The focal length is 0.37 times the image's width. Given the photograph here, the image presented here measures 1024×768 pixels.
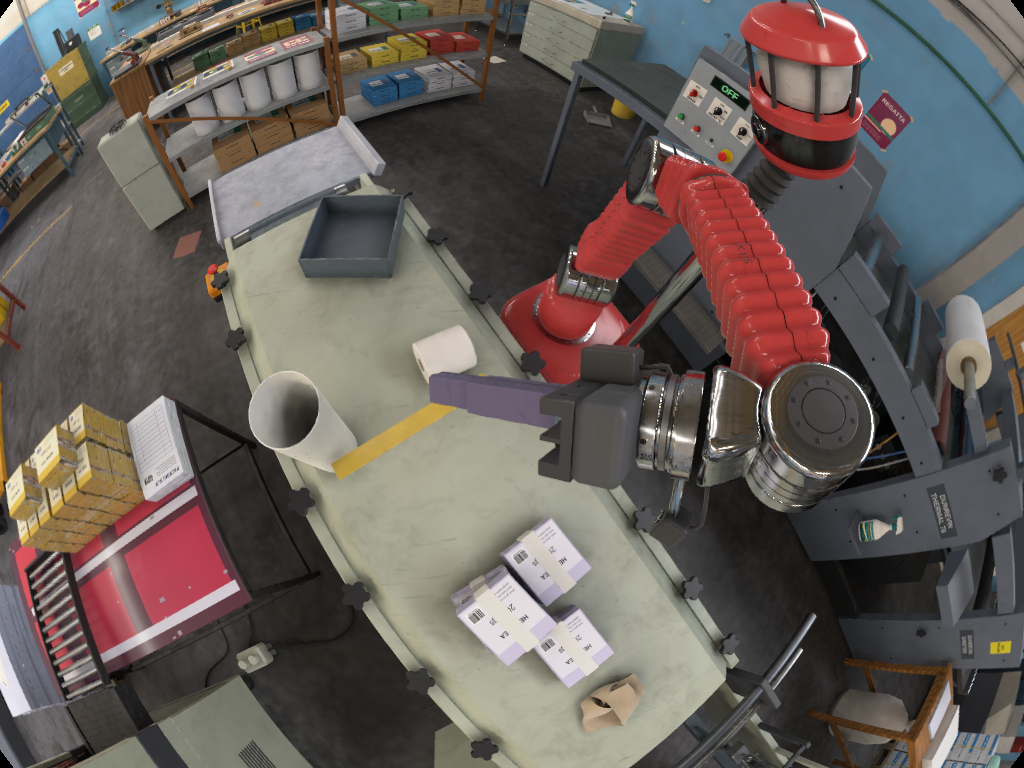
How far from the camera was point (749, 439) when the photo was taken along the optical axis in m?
0.173

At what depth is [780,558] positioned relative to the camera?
1.700 meters

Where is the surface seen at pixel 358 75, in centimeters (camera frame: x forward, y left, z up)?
(192.9, 110.1, 221.3)

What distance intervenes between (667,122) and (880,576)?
9.960ft

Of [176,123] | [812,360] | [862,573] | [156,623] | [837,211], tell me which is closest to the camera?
[812,360]

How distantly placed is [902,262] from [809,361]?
12.019ft

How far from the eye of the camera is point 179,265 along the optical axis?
1.722m

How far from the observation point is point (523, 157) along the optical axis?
8.148ft

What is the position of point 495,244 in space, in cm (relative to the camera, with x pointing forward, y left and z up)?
(211.2, 9.6, 81.4)

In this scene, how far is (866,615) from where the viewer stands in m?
1.359

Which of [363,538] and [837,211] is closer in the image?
[363,538]

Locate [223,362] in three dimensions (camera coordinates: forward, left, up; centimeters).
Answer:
(158.5, 151.0, 11.3)

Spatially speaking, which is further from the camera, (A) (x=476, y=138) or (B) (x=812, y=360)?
(A) (x=476, y=138)

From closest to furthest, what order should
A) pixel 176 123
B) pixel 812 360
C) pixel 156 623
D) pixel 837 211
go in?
pixel 812 360
pixel 156 623
pixel 837 211
pixel 176 123

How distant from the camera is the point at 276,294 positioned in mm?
768

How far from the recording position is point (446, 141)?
2.434 m

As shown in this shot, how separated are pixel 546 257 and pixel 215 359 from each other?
6.424 ft

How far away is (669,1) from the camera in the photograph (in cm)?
210.3

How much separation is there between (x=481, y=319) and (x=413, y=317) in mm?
159

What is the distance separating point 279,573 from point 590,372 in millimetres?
1734

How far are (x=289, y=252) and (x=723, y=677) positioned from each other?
149.9cm

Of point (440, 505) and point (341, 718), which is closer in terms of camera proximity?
point (440, 505)

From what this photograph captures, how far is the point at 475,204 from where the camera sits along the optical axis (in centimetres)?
221.3
